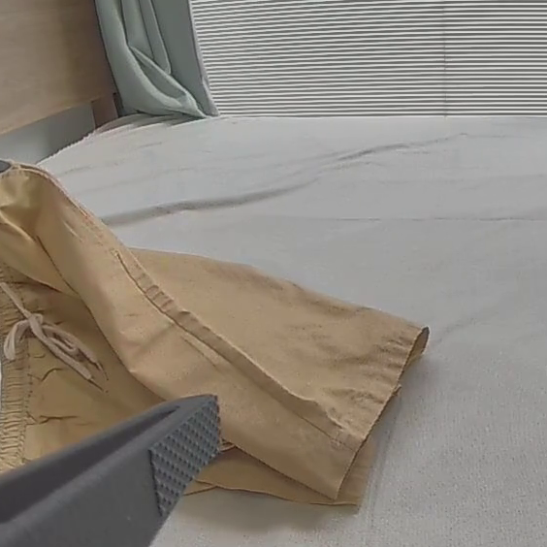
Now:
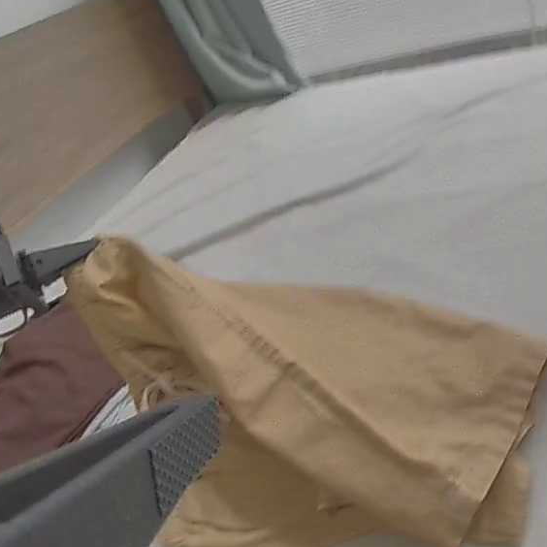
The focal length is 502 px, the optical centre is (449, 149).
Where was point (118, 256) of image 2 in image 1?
[26, 184]
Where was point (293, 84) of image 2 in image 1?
[203, 110]
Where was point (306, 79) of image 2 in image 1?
[217, 108]
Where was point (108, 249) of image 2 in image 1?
[18, 175]
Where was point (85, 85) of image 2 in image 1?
[3, 57]
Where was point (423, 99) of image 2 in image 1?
[325, 142]
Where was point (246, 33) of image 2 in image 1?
[170, 51]
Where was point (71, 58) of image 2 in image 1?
out of view
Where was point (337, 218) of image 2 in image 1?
[223, 223]
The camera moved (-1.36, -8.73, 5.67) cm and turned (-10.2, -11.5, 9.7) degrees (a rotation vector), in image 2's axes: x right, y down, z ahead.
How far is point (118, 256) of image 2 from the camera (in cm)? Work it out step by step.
Same point in image 1: (26, 184)
Lens distortion: too large to triangulate
Estimated depth ≈ 42.0 cm
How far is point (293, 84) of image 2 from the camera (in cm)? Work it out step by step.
Same point in image 1: (203, 110)
Lens distortion: too large to triangulate
Estimated depth ≈ 152.8 cm
